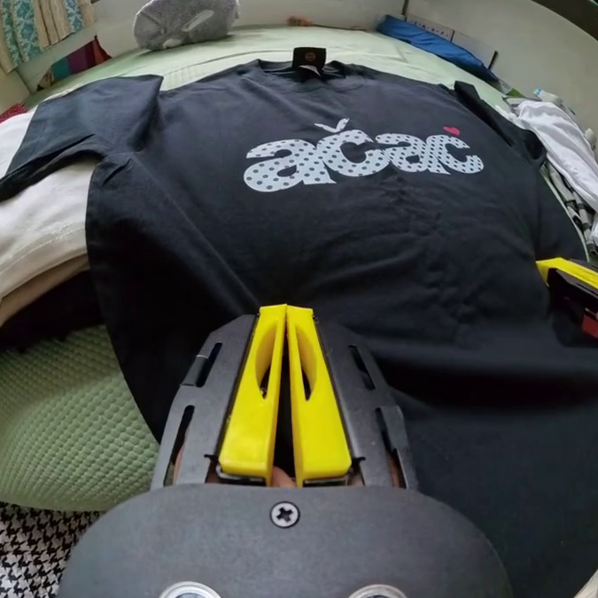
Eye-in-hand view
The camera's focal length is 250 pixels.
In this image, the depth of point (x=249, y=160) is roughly 9 in.
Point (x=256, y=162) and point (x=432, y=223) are 7 in apart.
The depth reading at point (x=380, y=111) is 12 in.
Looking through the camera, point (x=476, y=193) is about 9 in away.
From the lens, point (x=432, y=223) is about 8 in away.
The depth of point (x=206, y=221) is 8 in.
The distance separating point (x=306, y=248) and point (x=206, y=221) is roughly 3 in.
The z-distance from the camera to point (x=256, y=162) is 9 in.
